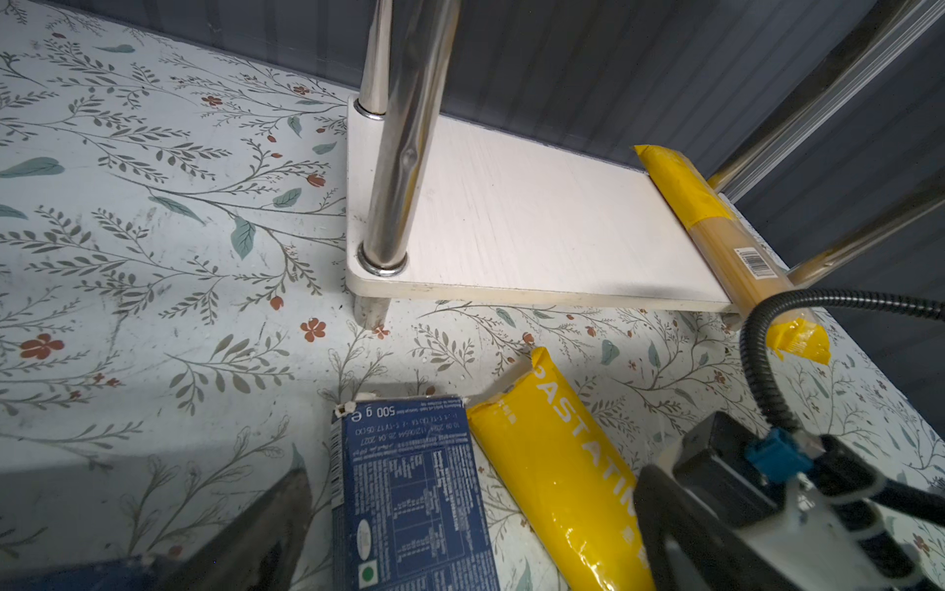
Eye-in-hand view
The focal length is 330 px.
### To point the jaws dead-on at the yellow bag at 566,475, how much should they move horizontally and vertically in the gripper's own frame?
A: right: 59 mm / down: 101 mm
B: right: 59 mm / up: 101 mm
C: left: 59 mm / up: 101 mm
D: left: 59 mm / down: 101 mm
A

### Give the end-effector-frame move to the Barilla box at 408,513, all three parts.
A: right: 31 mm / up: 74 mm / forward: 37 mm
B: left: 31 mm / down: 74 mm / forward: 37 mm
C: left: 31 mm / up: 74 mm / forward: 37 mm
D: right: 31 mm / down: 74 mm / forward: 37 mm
B

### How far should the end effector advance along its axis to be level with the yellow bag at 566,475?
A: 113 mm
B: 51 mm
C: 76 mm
C

